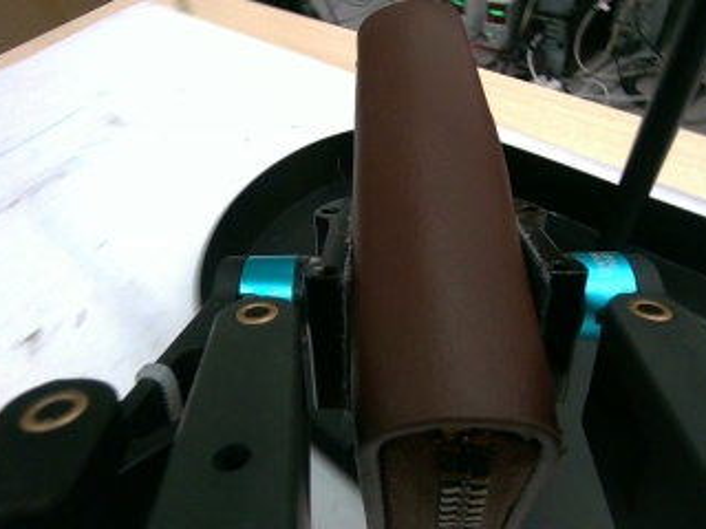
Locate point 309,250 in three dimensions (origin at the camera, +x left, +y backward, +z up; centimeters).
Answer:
(2.1, -23.8, 0.7)

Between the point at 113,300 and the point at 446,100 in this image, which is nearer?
the point at 446,100

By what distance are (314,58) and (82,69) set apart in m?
0.198

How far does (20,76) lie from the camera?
1.382 feet

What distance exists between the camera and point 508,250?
88mm

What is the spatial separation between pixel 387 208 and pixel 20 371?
21.1 centimetres

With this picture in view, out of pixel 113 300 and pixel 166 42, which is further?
pixel 166 42

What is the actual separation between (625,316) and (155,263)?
0.757 ft

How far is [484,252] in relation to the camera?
85mm

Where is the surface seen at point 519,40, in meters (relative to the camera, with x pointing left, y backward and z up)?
(-0.506, -1.413, 0.679)

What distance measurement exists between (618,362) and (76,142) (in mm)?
367

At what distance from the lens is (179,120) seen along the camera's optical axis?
1.099 feet

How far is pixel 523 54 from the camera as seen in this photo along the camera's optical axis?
1.423 meters

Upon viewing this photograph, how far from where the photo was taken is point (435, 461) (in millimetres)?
80

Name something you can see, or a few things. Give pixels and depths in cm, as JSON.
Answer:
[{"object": "brown wallet", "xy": [440, 221], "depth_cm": 8.8}]

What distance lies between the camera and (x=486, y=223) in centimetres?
8.9

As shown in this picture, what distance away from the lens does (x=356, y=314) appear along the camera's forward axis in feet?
0.290

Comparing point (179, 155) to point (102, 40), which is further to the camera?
point (102, 40)
